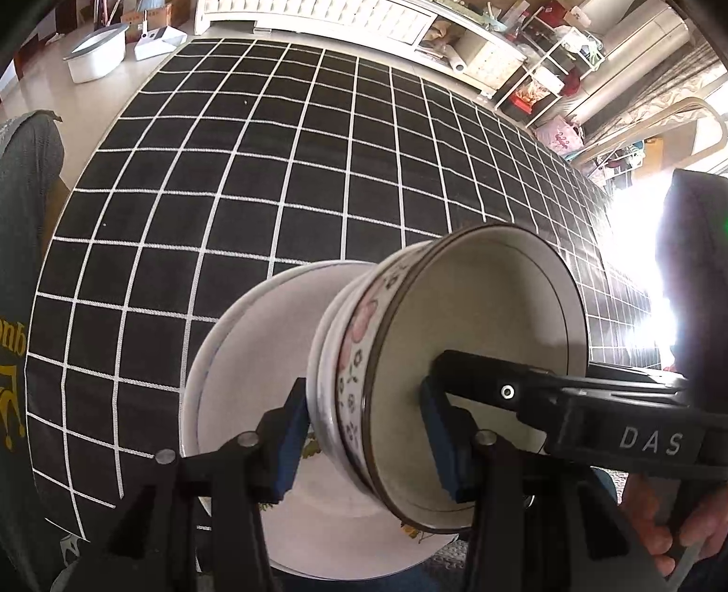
The 3D distance between the surface at (502, 139) and the surface at (481, 83) comes to 1481 mm.
The direct distance between the surface at (447, 162) and the surface at (403, 66) works out to 1404 mm.
The range from the camera to the surface at (533, 166) is 357 mm.
The 3D distance between the surface at (541, 469) and the surface at (533, 166) comes to 445 mm.
